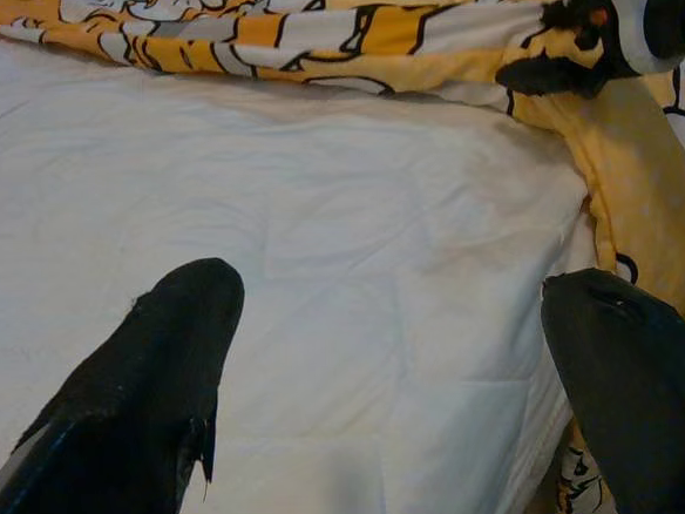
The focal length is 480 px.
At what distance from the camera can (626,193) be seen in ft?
1.131

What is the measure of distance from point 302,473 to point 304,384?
0.159 ft

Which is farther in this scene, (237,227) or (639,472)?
(237,227)

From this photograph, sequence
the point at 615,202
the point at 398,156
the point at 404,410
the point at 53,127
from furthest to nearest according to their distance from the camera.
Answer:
the point at 53,127, the point at 398,156, the point at 615,202, the point at 404,410

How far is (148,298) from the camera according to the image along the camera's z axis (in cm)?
8.1

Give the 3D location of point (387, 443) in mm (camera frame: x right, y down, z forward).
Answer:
(24, 98, 253)

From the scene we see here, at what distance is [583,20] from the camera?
0.959 ft

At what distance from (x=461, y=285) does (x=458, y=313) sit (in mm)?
22

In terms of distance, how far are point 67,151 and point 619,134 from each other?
0.488 metres

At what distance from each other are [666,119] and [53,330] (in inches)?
20.29

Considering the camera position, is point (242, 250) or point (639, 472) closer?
point (639, 472)

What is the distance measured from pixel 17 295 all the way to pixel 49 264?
3.0 cm

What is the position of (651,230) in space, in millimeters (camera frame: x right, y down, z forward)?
(231, -20, 351)

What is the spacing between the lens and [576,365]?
0.086 m

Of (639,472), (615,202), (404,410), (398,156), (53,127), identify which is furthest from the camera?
(53,127)

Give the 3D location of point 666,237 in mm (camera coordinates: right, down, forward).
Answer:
(249, -15, 361)

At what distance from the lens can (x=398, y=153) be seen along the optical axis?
0.402 meters

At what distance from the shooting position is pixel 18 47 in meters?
0.654

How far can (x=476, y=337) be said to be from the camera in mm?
286

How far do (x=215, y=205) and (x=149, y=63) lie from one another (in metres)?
0.269

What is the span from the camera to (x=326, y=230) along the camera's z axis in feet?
1.163

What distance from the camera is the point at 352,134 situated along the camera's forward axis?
0.426 meters

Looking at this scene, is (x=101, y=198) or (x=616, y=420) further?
(x=101, y=198)
